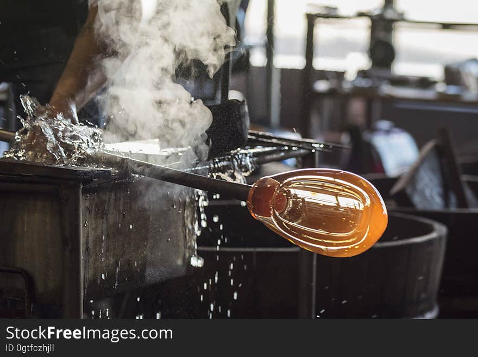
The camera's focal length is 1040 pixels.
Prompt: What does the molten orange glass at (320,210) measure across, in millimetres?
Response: 123

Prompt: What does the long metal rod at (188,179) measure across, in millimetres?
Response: 21

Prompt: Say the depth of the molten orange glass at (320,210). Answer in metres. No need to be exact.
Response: 1.52

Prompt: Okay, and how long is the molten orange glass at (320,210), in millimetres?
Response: 207

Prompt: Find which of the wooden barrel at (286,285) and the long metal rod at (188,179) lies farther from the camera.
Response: wooden barrel

